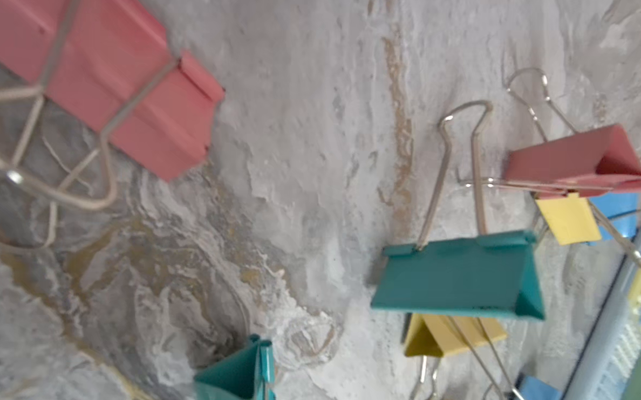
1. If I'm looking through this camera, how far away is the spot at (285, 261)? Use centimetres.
12.0 cm
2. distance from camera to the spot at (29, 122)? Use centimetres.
7.2 cm
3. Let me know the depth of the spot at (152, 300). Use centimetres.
9.3 cm
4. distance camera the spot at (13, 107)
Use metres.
0.070 m
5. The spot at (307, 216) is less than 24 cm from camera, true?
yes
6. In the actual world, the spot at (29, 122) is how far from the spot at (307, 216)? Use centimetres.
8.1 cm
